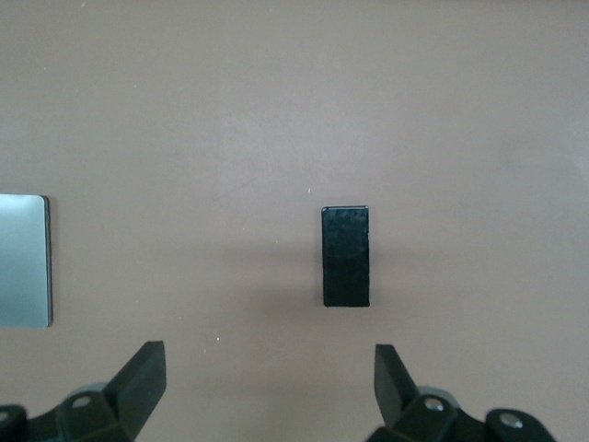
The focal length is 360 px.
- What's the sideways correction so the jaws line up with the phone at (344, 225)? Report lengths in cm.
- 9 cm right, approximately.
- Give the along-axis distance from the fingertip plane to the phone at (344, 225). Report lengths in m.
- Approx. 0.38 m.
